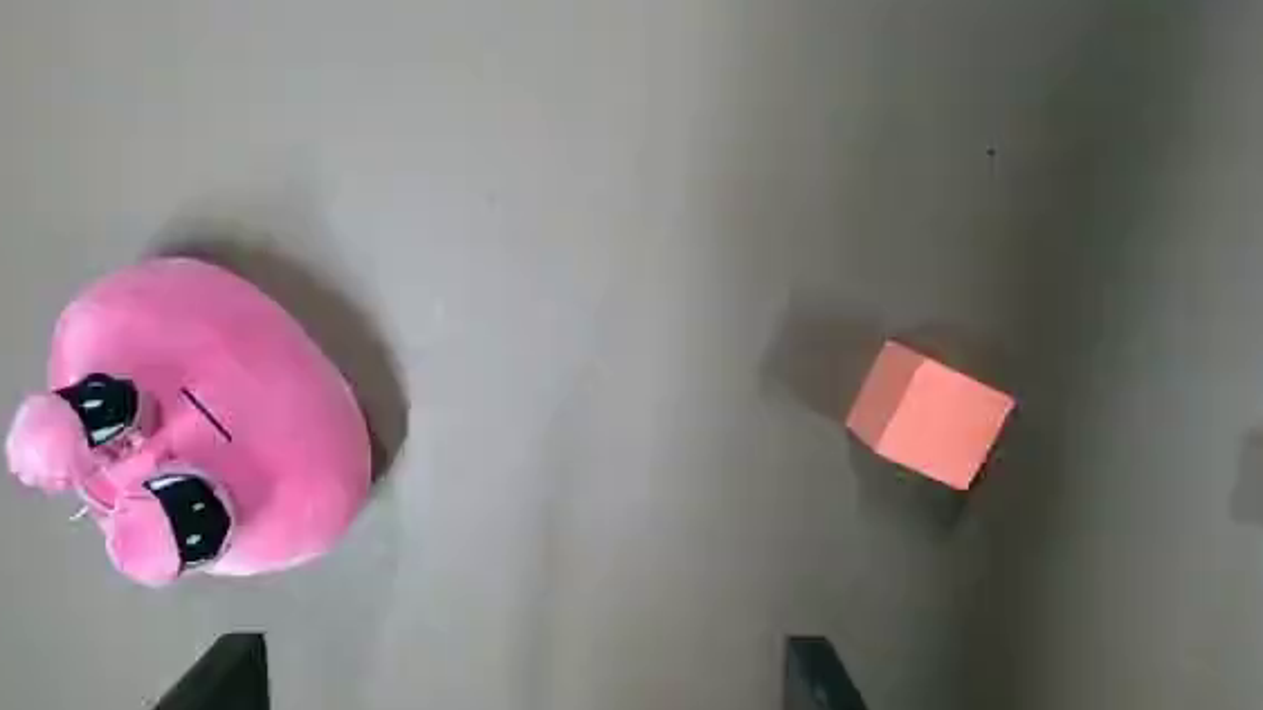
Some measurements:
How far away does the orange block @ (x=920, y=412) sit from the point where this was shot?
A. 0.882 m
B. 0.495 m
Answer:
B
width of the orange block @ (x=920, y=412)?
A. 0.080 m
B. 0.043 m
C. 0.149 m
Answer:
A
